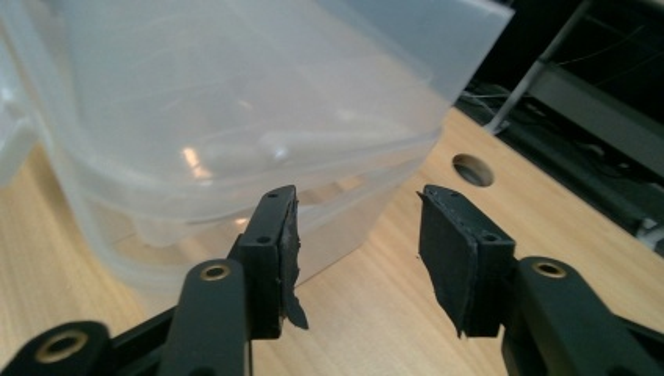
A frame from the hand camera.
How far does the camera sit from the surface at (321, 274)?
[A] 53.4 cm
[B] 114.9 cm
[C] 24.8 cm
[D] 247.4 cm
C
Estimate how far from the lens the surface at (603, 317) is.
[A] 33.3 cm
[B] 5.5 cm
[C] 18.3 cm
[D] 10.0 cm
B
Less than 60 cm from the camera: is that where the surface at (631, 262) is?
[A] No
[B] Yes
B
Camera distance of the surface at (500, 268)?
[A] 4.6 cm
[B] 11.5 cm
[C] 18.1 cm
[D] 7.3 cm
D
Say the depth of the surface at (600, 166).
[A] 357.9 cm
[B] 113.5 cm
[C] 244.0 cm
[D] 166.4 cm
D
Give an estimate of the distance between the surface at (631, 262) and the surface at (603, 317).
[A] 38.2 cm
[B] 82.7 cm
A
